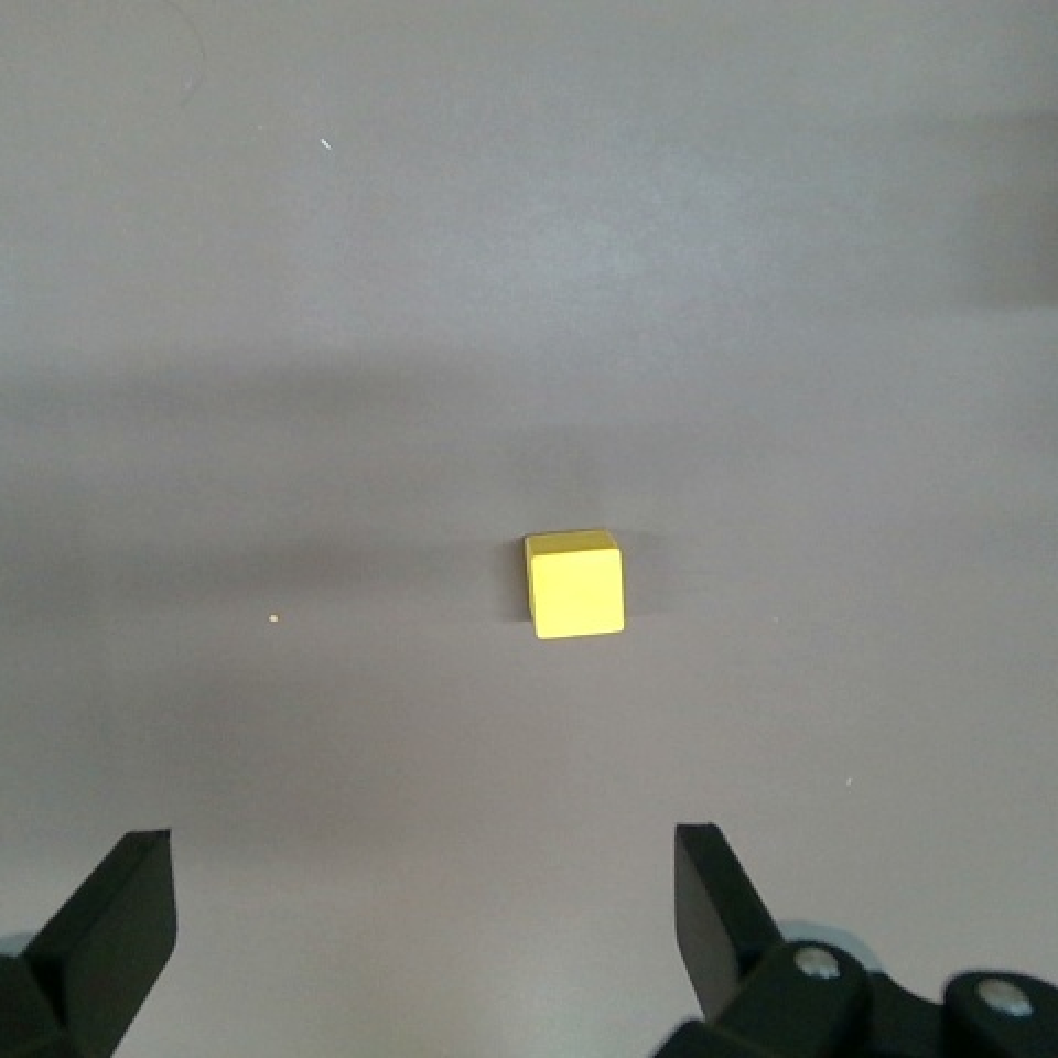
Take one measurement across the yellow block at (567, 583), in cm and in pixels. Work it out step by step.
Actual size: about 5.1 cm
Endpoints: (530, 587), (623, 579)
Size in pixels = sqrt((623 - 530)^2 + (587 - 579)^2) = 93 px
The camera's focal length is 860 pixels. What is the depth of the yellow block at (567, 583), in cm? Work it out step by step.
Depth = focal length * actual size / size in pixels = 860 * 5.1 / 93 = 47.2 cm
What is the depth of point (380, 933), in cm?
58.5
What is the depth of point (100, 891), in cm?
12.7
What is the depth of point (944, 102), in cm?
45.8
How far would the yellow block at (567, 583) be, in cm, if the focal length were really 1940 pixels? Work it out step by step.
Depth = focal length * actual size / size in pixels = 1940 * 5.1 / 93 = 106.4 cm
